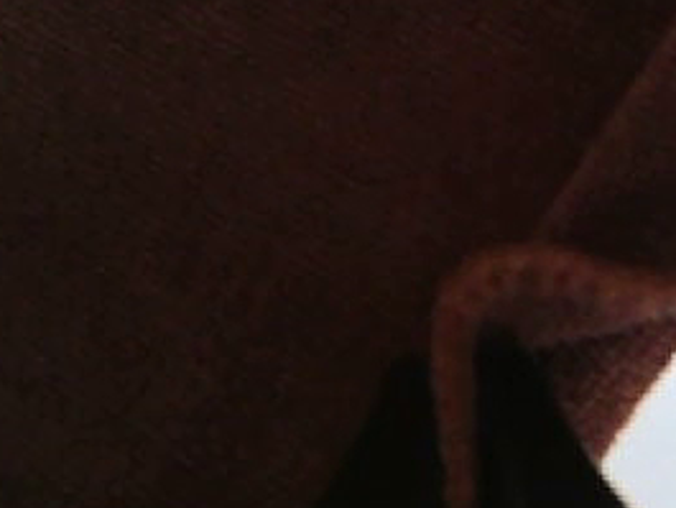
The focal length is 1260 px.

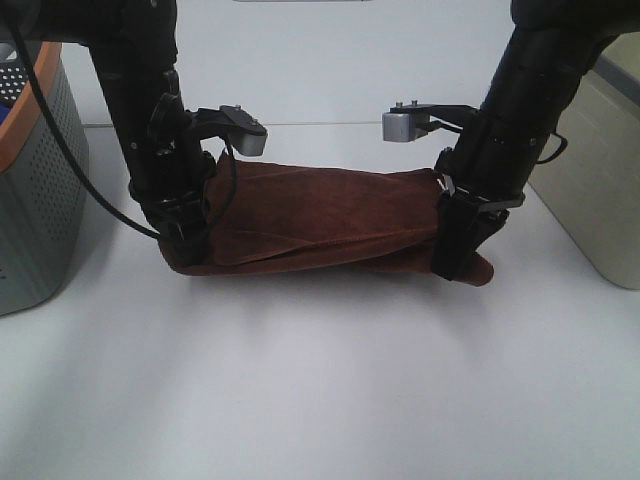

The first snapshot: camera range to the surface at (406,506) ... 9.1 centimeters
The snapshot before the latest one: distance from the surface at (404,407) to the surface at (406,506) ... 1.6 centimeters
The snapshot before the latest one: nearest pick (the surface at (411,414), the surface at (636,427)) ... the surface at (411,414)
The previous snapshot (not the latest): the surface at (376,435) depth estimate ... 10.2 centimeters
